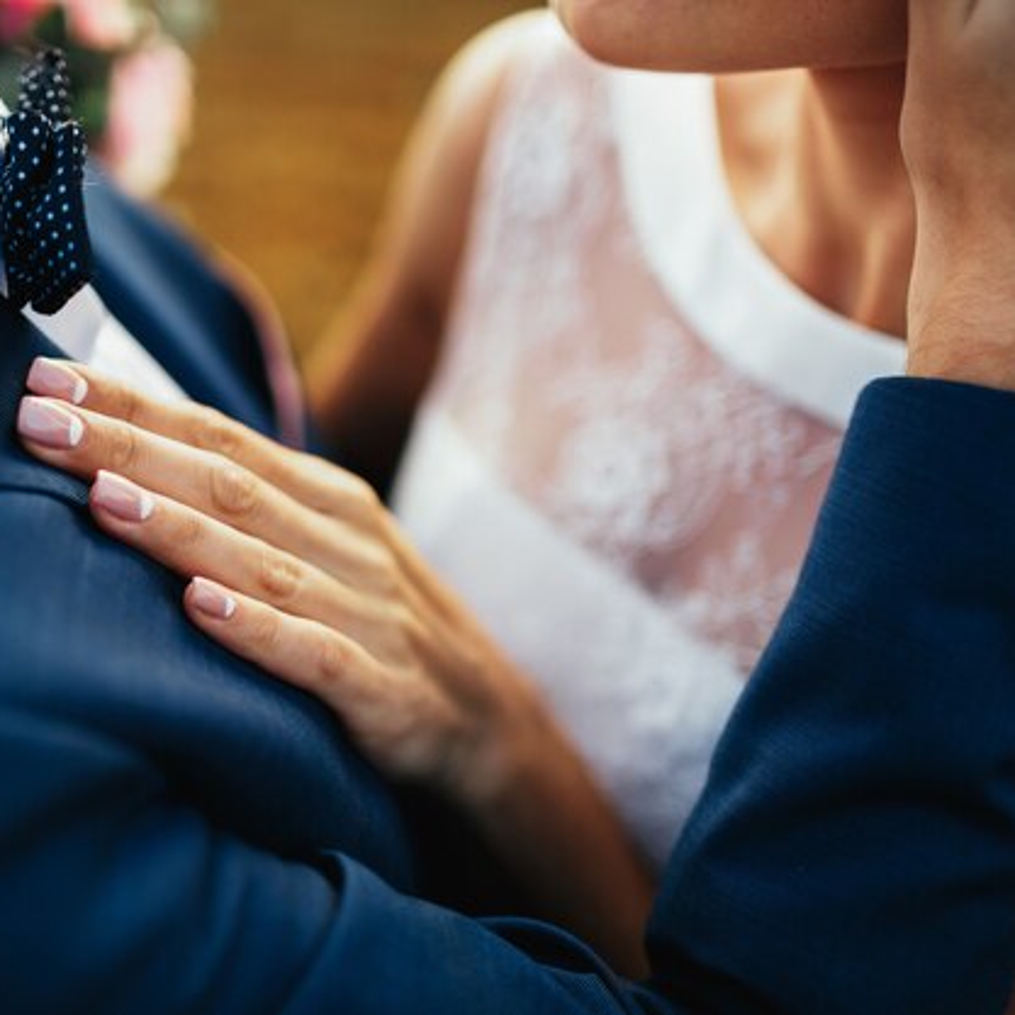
Identify the one closer to the camera: pixel 719,427 or the polka dot bow tie seen at 45,191. Answer in a sentence. -> The nearer one is the polka dot bow tie seen at 45,191.
How far is pixel 792,787 from where the picture was taken in cm? Tell me briefly. -> 56.6 cm or so.
From the camera's point of view, is pixel 843,631 more than 30 cm away? -> yes
How far is pixel 490,410 from me, looking through this camera in cm? Tell me briefly. -> Looks like 83.4 cm.
